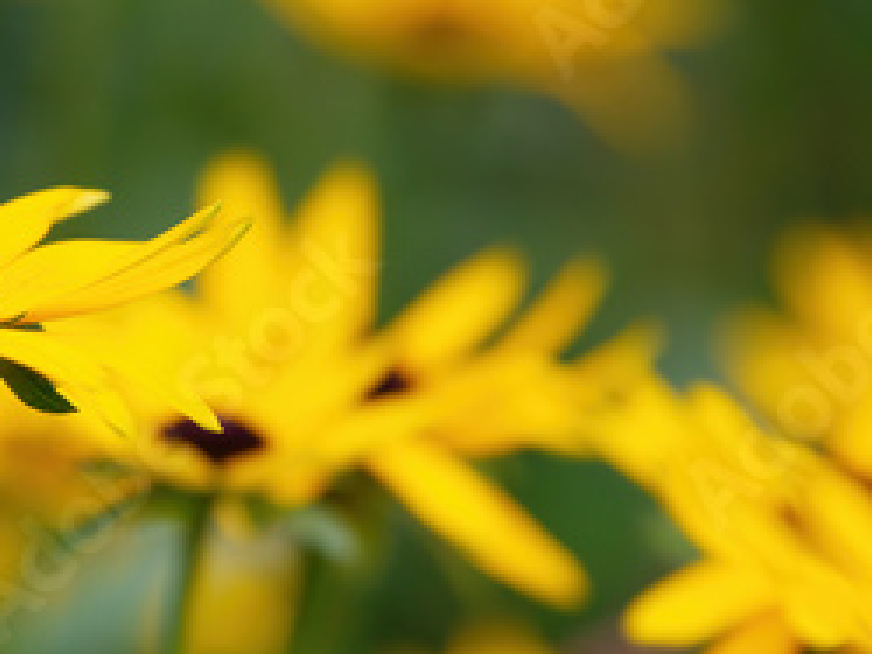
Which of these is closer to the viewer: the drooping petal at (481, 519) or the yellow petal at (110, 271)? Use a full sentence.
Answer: Weighing the drooping petal at (481, 519) against the yellow petal at (110, 271) for camera distance, the nearer is the yellow petal.
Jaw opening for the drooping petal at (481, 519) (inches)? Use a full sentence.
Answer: The width of the drooping petal at (481, 519) is 0.3 inches.
